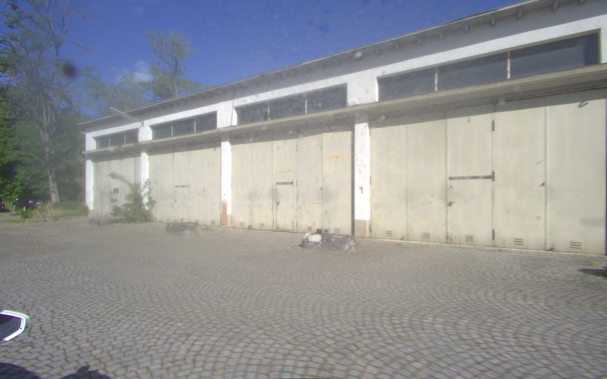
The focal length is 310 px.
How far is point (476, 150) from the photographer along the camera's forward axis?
26.4 feet

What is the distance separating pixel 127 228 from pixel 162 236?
3614 mm

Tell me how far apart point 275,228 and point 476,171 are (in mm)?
6847

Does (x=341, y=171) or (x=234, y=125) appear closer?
(x=341, y=171)

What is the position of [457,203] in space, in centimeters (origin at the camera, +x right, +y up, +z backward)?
(412, -21, -833)

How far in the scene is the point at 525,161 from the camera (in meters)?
7.51

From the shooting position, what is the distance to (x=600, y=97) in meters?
6.80

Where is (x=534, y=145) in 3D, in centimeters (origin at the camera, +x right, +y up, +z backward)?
(551, 114, -742)

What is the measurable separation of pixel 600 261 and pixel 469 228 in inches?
100

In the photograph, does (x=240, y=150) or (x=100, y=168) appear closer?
(x=240, y=150)

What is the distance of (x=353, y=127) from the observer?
994 cm

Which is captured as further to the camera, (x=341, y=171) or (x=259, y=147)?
(x=259, y=147)

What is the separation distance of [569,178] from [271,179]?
28.4 ft

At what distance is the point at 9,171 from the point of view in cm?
3507

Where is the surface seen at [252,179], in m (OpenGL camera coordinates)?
(-2.04, 0.61, -12.28)

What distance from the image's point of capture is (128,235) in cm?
1094

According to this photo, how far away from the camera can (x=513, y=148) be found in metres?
7.63

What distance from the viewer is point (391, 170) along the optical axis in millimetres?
9273

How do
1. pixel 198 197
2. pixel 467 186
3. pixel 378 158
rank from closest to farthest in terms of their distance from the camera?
pixel 467 186, pixel 378 158, pixel 198 197

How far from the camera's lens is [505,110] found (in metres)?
7.74

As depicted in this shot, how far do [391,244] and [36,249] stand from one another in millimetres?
9815

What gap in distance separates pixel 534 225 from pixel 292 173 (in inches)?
284

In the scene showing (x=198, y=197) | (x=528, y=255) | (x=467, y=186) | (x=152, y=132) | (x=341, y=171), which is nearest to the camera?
(x=528, y=255)
